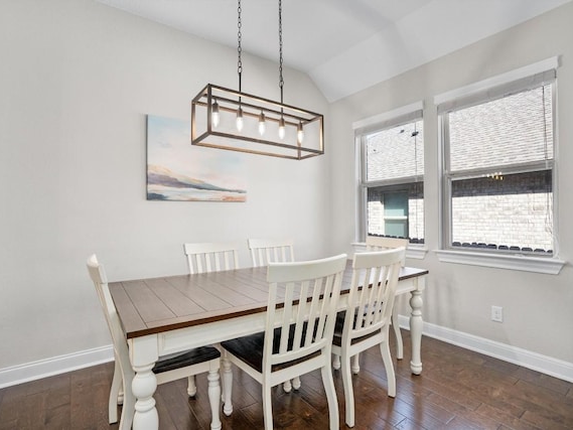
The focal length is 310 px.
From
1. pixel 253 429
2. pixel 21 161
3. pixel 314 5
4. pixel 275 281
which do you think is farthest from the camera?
pixel 314 5

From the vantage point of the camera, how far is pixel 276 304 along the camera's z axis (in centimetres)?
154

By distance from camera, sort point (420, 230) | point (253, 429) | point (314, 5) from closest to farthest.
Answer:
1. point (253, 429)
2. point (314, 5)
3. point (420, 230)

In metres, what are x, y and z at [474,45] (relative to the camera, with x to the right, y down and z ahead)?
(1.69, -1.52, 2.77)

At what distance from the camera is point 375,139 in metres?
3.76

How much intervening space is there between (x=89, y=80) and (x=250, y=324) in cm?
244

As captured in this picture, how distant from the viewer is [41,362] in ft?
7.65

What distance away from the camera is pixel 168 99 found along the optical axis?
2948 millimetres

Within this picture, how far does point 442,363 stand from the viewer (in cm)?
250

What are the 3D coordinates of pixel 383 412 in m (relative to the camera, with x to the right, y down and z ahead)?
(0.59, 1.20, 1.88)

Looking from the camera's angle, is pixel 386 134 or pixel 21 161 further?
pixel 386 134

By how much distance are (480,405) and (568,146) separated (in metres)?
1.91

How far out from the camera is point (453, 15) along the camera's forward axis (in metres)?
2.68

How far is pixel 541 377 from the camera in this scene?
2273 mm

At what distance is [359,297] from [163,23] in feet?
9.88

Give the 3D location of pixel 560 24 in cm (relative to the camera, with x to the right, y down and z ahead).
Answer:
(202, -140, 227)

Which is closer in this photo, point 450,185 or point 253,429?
point 253,429

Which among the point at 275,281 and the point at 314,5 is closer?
the point at 275,281

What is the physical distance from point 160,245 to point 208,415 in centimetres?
155

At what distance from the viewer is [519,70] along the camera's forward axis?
2474 millimetres

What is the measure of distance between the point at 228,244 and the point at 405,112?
232cm

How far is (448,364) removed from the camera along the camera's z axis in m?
2.48

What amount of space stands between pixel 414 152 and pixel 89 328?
3.48m
